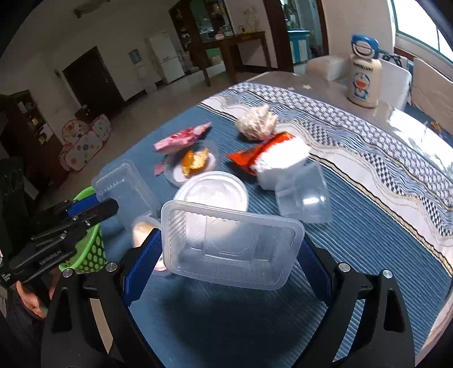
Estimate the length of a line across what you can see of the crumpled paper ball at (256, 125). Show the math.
Real size ≈ 6.0 cm
Opposite edges: (244, 136), (273, 112)
Size in the image = sqrt((273 - 244)^2 + (136 - 112)^2) = 38 px
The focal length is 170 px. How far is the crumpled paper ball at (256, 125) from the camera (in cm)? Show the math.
Depth = focal length * real size / size in the image = 170 * 6.0 / 38 = 26.8 cm
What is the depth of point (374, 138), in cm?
21.7
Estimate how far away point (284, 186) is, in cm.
16.9
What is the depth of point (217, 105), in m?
0.412
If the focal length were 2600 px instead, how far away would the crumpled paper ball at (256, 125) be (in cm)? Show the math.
Depth = focal length * real size / size in the image = 2600 * 6.0 / 38 = 410.5 cm
